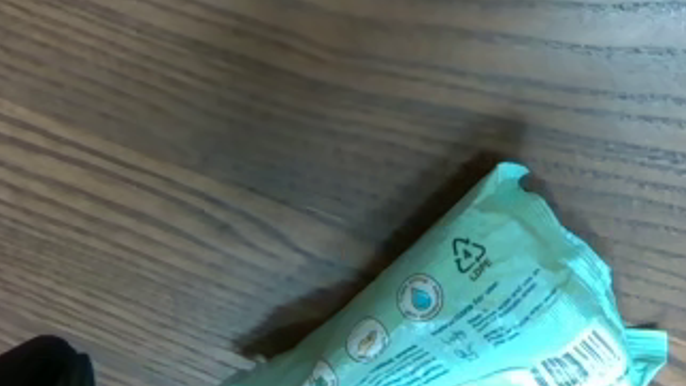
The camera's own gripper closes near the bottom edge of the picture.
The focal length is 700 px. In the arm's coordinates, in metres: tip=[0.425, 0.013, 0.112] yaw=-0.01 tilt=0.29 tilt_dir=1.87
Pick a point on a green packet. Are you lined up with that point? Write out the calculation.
Green packet: at (478, 352)
Spot straight below the gripper: (445, 176)
Gap right in the picture ≈ 0.011 m
Gap up in the picture ≈ -0.045 m
Picture right, in the arm's axes = (cos(yaw), sin(yaw)) = (cos(-0.01), sin(-0.01)) = (1.000, -0.010)
Picture up, in the arm's axes = (-sin(yaw), cos(yaw)) = (0.010, 1.000)
Move = gap right · picture right + gap up · picture up = 0.011 · (1.000, -0.010) + (-0.045) · (0.010, 1.000) = (0.011, -0.045) m
New position = tip + move = (0.425, 0.013) + (0.011, -0.045) = (0.436, -0.032) m
Distance to move = √(0.011² + (-0.045)²) = 0.046 m
Lined up (within 0.02 m)? 0.046 ≥ 0.02, so no
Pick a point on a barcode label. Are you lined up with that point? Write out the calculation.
Barcode label: at (582, 370)
Spot straight below the gripper: (445, 176)
Gap right in the picture ≈ 0.042 m
Gap up in the picture ≈ -0.051 m
Picture right, in the arm's axes = (cos(yaw), sin(yaw)) = (cos(-0.01), sin(-0.01)) = (1.000, -0.010)
Picture up, in the arm's axes = (-sin(yaw), cos(yaw)) = (0.010, 1.000)
Move = gap right · picture right + gap up · picture up = 0.042 · (1.000, -0.010) + (-0.051) · (0.010, 1.000) = (0.041, -0.051) m
New position = tip + move = (0.425, 0.013) + (0.041, -0.051) = (0.466, -0.038) m
Distance to move = √(0.041² + (-0.051)²) = 0.065 m
Lined up (within 0.02 m)? 0.065 ≥ 0.02, so no
